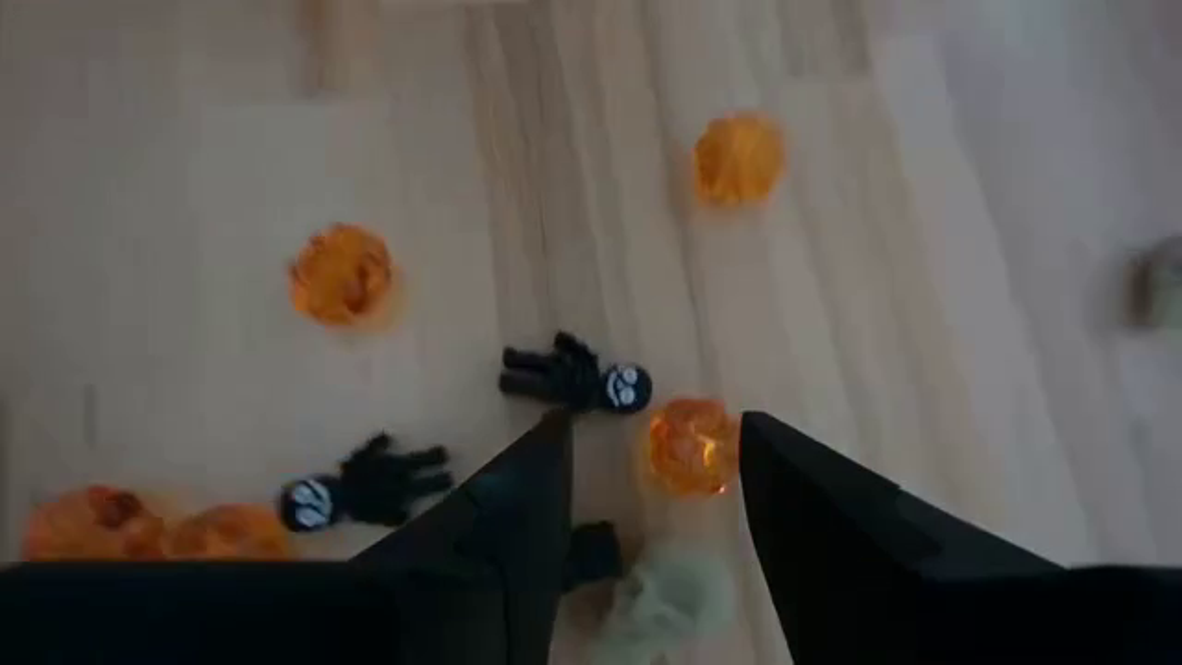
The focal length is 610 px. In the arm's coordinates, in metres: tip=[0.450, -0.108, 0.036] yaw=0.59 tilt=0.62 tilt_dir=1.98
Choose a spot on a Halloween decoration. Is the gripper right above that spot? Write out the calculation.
Halloween decoration: pixel (556, 377)
Spot straight below the gripper: (621, 451)
Offset right in the picture ~ -0.016 m
Offset up in the picture ~ 0.016 m
Picture right, in the arm's axes = (cos(yaw), sin(yaw)) = (cos(0.59), sin(0.59)) = (0.831, 0.556)
Picture up, in the arm's axes = (-sin(yaw), cos(yaw)) = (-0.556, 0.831)
Move = offset right * picture right + offset up * picture up = -0.016 * (0.831, 0.556) + 0.016 * (-0.556, 0.831) = (-0.022, 0.004) m
Target = tip + move = (0.450, -0.108) + (-0.022, 0.004) = (0.428, -0.104) m
Distance to move = sqrt((-0.022)**2 + 0.004**2) = 0.022 m
Lined up (within 0.02 m)? 0.022 >= 0.02, so no
